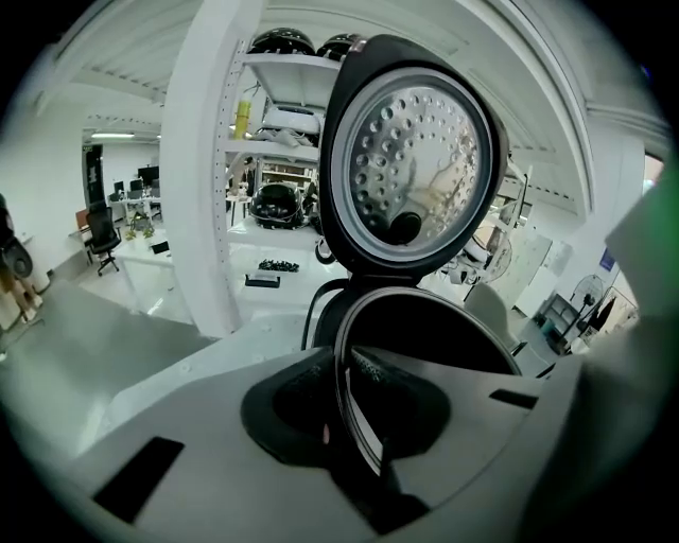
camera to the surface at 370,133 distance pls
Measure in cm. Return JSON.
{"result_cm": 12}

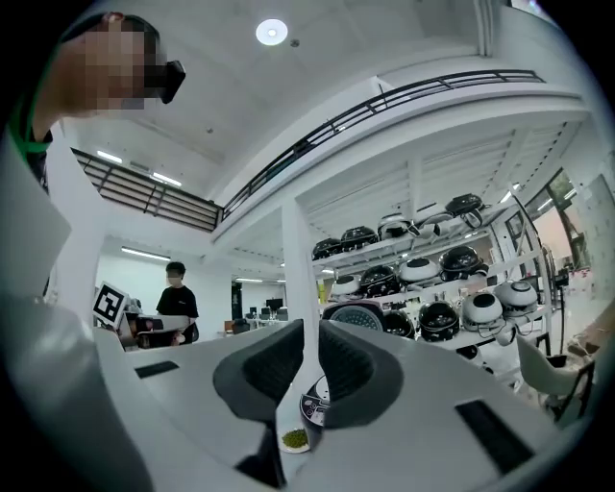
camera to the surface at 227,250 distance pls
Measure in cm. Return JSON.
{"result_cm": 301}

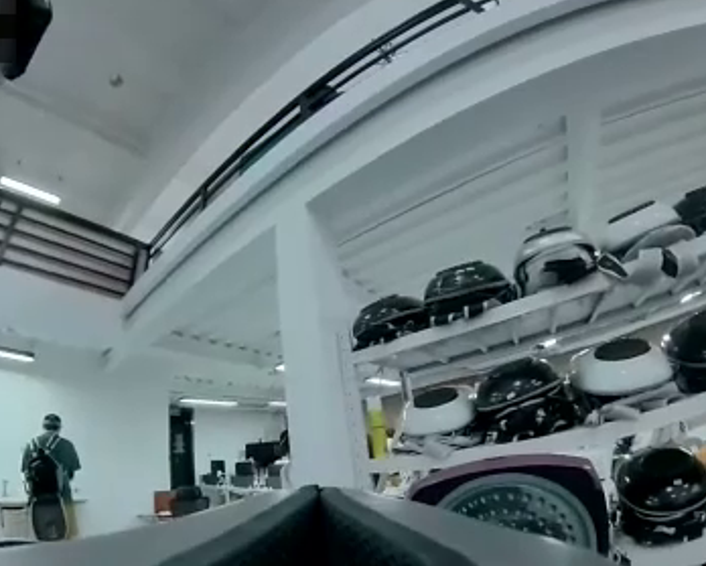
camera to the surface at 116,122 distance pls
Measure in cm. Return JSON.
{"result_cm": 364}

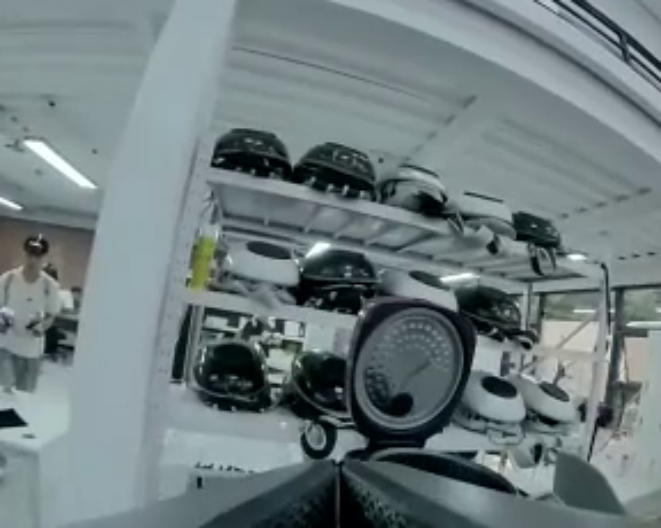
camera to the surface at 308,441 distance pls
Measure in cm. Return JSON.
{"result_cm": 105}

